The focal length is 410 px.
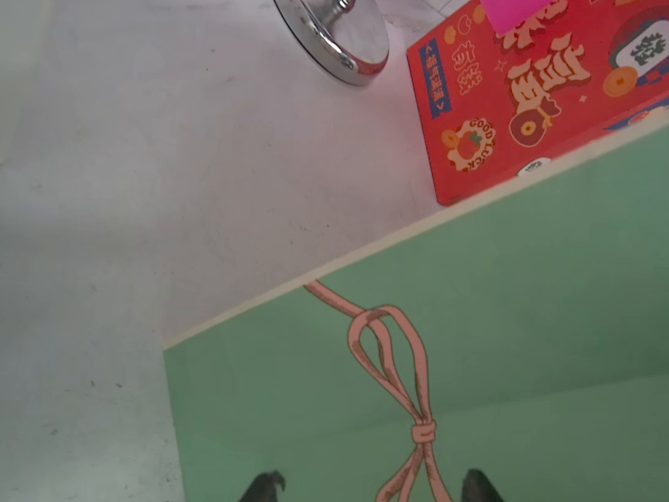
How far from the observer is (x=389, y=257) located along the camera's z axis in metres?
0.123

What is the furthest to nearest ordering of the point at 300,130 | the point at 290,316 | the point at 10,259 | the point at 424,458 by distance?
the point at 300,130 > the point at 10,259 > the point at 290,316 > the point at 424,458

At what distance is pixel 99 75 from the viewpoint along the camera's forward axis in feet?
0.755

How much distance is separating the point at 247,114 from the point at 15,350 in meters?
0.193

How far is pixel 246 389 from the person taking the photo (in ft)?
0.550

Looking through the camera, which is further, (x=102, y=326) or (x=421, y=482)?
(x=102, y=326)

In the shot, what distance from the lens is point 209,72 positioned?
28.6 cm

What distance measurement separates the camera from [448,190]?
0.454 meters

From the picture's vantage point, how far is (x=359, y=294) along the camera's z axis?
13.1cm

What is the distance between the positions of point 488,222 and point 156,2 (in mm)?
268

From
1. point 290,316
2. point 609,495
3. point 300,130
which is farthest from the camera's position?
point 300,130

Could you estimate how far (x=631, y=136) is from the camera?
0.273 ft

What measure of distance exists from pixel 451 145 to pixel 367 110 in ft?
0.353

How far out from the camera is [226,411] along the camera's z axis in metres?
0.175

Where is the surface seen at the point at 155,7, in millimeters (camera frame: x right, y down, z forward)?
(-113, -145, 271)

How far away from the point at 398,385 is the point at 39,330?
149mm

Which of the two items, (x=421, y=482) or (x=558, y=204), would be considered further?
(x=421, y=482)

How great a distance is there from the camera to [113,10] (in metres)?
0.249

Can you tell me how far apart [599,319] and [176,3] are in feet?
1.004

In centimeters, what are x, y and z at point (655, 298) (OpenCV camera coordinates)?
(6.8, 0.9, 8.5)

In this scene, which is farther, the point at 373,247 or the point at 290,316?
the point at 290,316

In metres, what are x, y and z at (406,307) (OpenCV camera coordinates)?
(0.022, 0.016, 0.121)

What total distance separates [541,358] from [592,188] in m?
0.039
